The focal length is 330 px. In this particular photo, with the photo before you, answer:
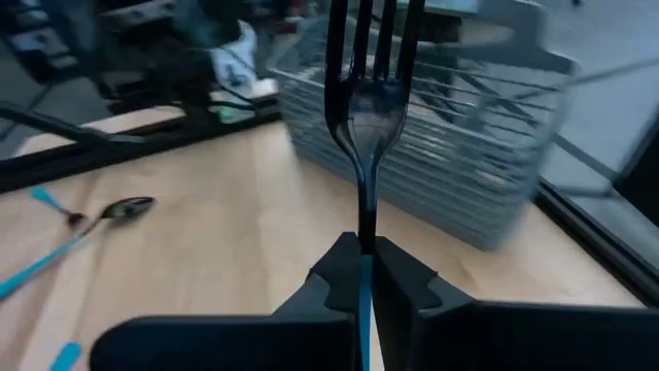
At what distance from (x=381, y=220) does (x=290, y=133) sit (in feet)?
0.602

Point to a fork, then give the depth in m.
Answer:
(367, 98), 0.110 m

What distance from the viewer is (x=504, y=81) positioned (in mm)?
303

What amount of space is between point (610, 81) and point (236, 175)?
100.31 inches

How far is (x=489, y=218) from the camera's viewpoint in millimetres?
302

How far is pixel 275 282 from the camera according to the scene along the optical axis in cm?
33.5

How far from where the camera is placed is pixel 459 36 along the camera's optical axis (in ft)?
1.016

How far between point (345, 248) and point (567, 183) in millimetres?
1770

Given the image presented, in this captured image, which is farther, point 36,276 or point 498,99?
point 36,276

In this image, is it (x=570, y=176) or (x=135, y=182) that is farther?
(x=570, y=176)

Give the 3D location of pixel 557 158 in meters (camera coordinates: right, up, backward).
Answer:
(1.121, 0.150, -1.640)

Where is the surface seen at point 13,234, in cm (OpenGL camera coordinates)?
(-42.7, -6.2, -44.4)

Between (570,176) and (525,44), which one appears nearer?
(525,44)

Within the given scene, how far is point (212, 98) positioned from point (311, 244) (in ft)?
1.061

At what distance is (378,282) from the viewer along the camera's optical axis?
3.23 inches

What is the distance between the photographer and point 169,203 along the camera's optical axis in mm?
450

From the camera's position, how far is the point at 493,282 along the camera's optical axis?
303mm

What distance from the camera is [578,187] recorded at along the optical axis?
1481 millimetres
